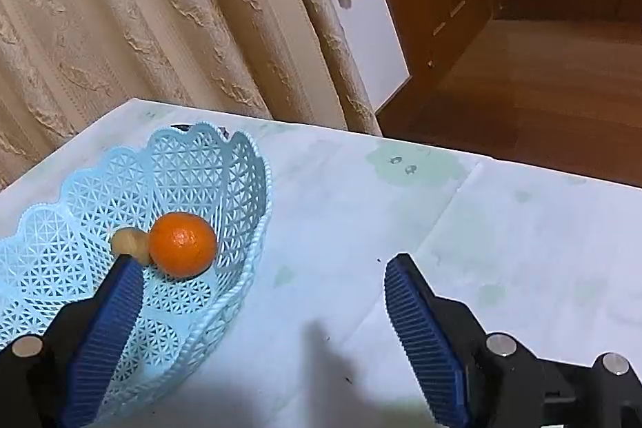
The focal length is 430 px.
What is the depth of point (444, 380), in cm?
7.0
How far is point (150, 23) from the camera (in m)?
0.789
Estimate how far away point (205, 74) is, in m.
0.895
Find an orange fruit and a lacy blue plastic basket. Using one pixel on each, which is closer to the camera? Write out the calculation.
Orange fruit: at (182, 241), depth ≈ 21.8 cm
Lacy blue plastic basket: at (56, 260), depth ≈ 27.3 cm
Depths: 21.8 < 27.3
Answer: orange fruit
